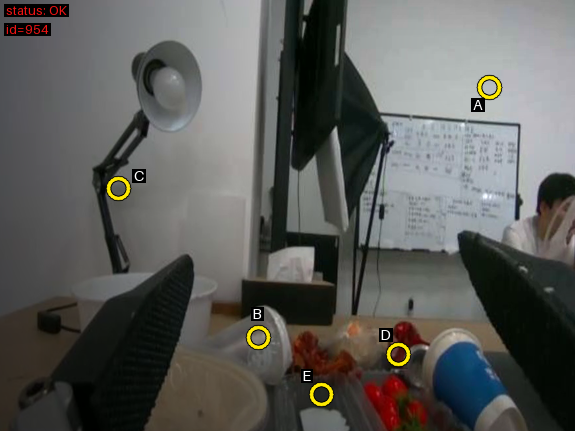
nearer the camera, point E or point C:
Point E
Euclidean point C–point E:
66.9 cm
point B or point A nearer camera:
Point B
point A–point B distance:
303.8 cm
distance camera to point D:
54.8 cm
